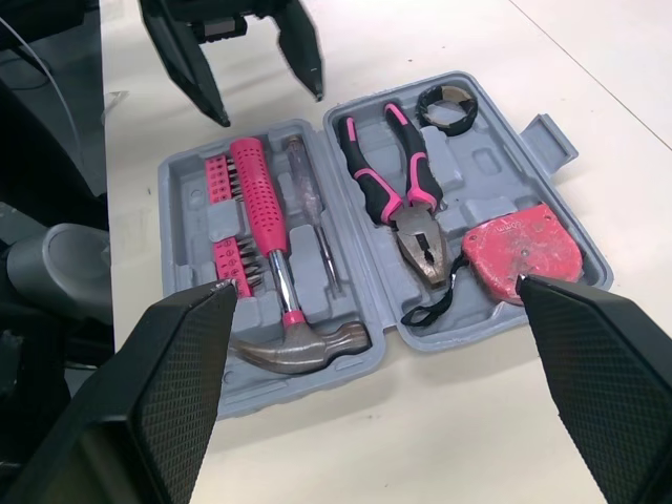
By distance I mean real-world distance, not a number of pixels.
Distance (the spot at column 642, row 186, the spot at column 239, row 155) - 27.2 centimetres.
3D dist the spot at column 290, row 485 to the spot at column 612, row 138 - 30.4 centimetres.
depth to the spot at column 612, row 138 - 28.8 centimetres.
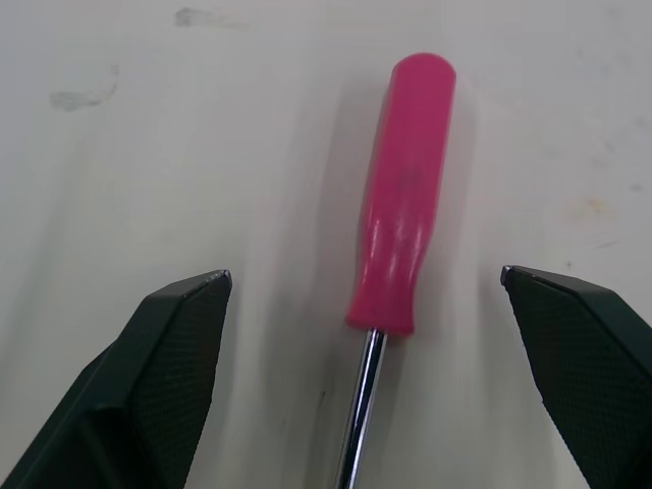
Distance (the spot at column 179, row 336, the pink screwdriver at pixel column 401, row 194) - 6.4 centimetres.
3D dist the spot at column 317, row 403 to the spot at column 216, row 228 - 5.6 centimetres.
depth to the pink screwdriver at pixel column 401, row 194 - 10.4 centimetres.
